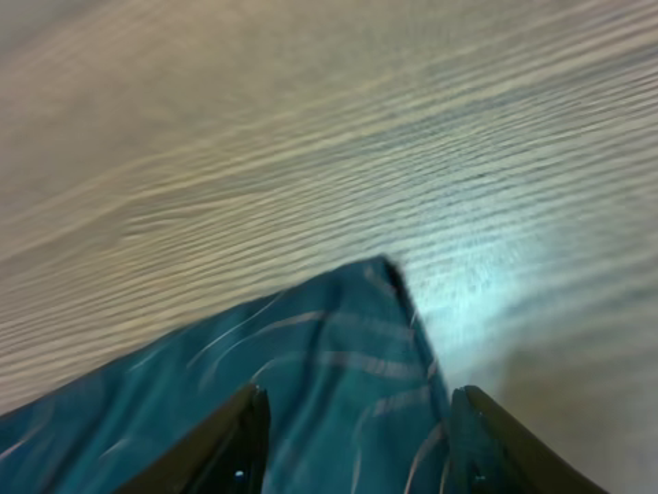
Question: From the camera's point of view, which is nearer: the spot at pixel [140, 294] or the spot at pixel [613, 395]?
Answer: The spot at pixel [613, 395] is nearer the lens.

Question: Depth estimate for the spot at pixel [232, 426], please. In cm, please.
Answer: I'd say 7.4 centimeters.

Question: Is the spot at pixel [200, 34] farther from the camera than the spot at pixel [355, 80], or is it the other way around?
Answer: That's the spot at pixel [200, 34].

Question: From where this photo was taken, how far away is the spot at pixel [34, 288] (cm)?
Answer: It's about 27.3 centimeters away.

Question: Estimate, in the real 3D scene, the distance from the spot at pixel [232, 426] to the spot at pixel [200, 34]. In cm, please.
Answer: Just about 25.5 centimeters.

Question: Quick one: depth of the spot at pixel [321, 221] (cm)?
Answer: Close to 21.5 centimeters.

Question: how far apart the spot at pixel [355, 80] and the spot at pixel [34, 288]
In cm, please.
Answer: I get 22.2 centimeters.

